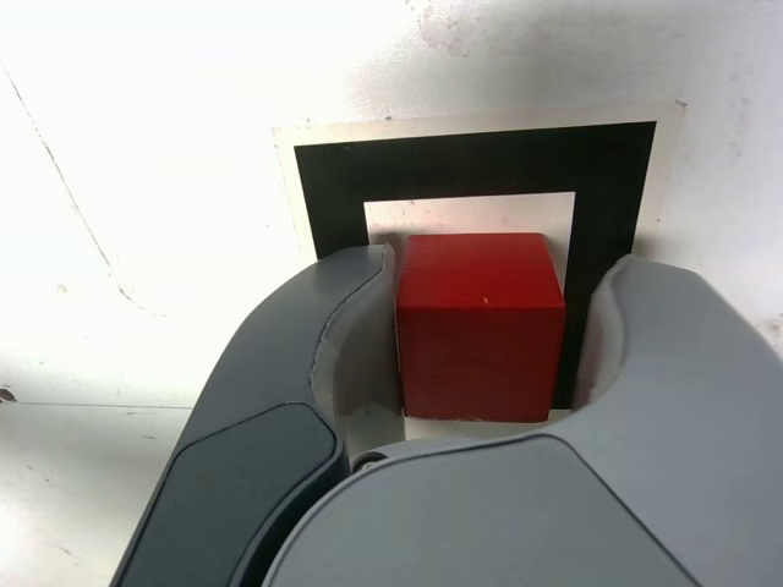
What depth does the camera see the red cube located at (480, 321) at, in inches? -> Estimated at 4.5 in.
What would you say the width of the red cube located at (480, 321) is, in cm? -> Around 4.0 cm across.
